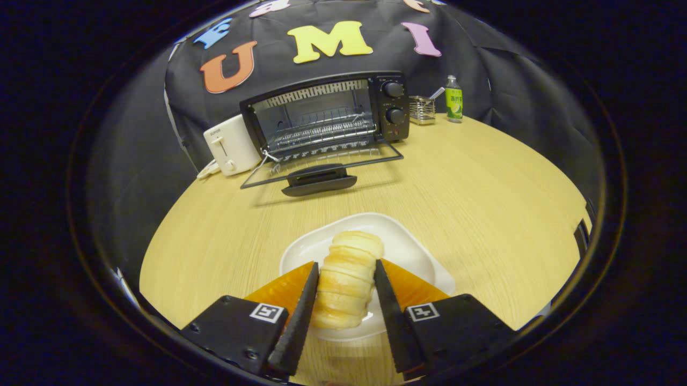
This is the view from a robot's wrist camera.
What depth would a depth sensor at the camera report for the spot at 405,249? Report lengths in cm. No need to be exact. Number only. 16
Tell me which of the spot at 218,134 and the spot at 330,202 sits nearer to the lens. spot at 330,202
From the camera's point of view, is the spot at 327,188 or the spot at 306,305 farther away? spot at 327,188
